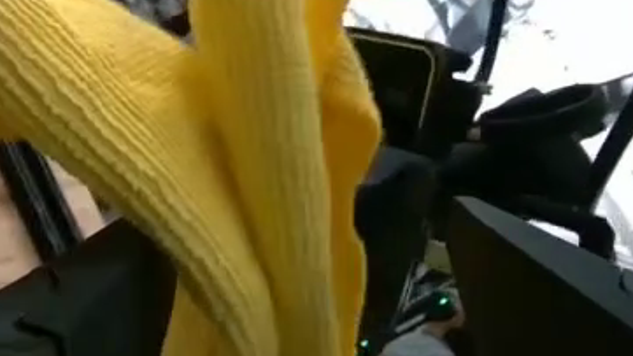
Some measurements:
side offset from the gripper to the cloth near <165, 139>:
26 mm left
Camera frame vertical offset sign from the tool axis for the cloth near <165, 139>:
Up
